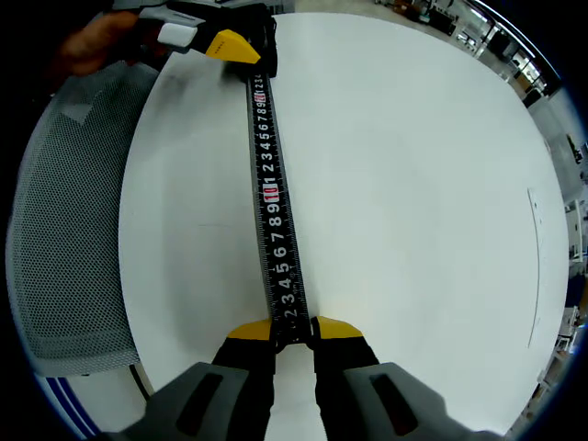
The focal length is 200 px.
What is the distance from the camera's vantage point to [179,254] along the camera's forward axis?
0.136m

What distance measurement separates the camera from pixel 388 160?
0.474ft

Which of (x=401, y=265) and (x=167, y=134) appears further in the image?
(x=167, y=134)

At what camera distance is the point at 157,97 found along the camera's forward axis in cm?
17.2

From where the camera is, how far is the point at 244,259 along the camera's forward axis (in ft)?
0.439

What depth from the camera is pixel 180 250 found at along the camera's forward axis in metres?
0.136

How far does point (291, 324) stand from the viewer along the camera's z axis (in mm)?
106

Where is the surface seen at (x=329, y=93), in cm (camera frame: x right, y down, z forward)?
(3.2, -13.3, 15.8)

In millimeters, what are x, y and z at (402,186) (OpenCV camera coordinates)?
(87, -33, 140)

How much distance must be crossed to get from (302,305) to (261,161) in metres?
0.099

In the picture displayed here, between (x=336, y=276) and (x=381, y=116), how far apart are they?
0.153 metres

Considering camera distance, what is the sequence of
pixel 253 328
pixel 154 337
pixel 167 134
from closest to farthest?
pixel 253 328
pixel 154 337
pixel 167 134

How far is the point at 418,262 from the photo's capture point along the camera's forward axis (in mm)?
130

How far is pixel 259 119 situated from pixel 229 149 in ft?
0.119

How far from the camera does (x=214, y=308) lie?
0.420ft

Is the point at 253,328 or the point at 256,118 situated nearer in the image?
the point at 253,328

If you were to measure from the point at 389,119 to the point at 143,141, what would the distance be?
0.269 meters

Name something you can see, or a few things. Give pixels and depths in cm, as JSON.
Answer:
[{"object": "blade", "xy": [273, 211], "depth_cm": 12.2}]
